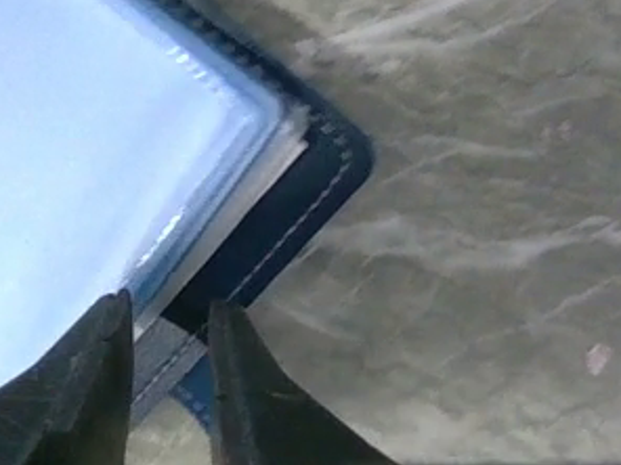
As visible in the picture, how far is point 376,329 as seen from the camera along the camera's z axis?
0.17 m

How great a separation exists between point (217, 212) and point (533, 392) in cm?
6.8

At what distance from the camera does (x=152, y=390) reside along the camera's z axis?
0.560 ft

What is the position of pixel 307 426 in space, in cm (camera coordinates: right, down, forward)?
(-0.1, 1.9, 9.2)

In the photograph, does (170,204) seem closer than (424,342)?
Yes

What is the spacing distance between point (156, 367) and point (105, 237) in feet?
0.09

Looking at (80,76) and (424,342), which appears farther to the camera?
(424,342)

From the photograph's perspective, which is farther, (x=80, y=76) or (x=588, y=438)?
(x=588, y=438)

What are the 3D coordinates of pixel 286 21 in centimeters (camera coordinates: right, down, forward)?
(-0.4, -3.4, 14.5)

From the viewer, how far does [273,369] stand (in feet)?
0.36

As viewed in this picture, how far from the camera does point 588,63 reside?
144 millimetres

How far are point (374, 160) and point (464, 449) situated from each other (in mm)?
61

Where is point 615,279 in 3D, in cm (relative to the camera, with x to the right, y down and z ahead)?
(5.0, 0.8, 15.9)

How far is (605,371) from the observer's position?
0.548 ft

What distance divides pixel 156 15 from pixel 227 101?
0.057 ft

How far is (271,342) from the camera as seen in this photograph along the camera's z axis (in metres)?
0.17

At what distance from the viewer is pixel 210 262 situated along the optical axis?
6.13 inches

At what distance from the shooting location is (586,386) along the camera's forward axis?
0.17m

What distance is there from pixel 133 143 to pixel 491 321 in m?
0.07

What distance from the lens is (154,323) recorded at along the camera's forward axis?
15.9cm

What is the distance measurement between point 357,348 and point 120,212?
0.168ft
